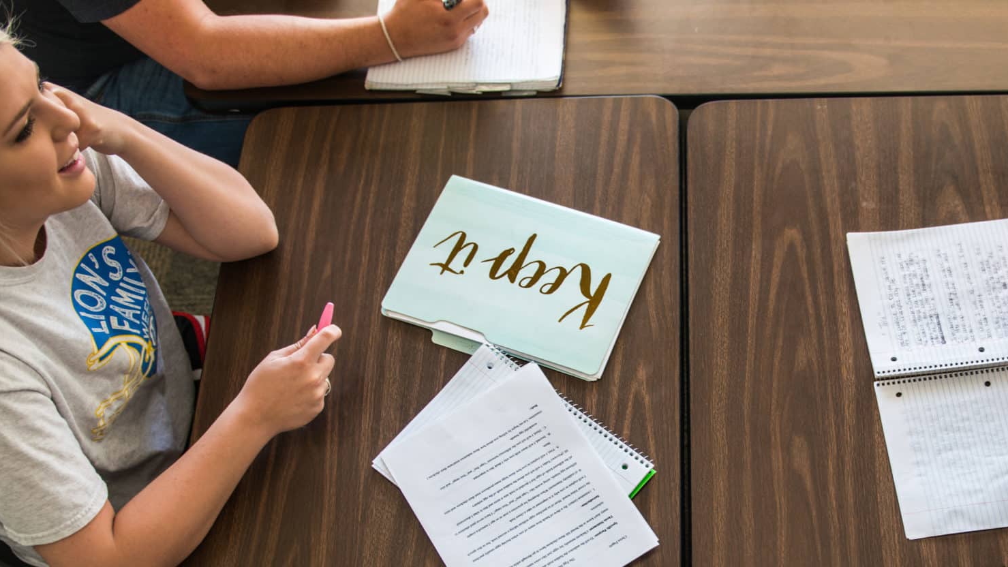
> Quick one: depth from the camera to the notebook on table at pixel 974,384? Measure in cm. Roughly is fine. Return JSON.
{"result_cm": 135}
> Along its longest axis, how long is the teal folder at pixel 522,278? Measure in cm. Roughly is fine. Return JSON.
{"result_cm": 29}
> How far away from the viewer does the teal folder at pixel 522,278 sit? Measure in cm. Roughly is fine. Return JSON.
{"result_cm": 142}
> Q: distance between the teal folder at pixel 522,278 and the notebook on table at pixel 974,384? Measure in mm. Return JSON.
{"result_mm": 558}
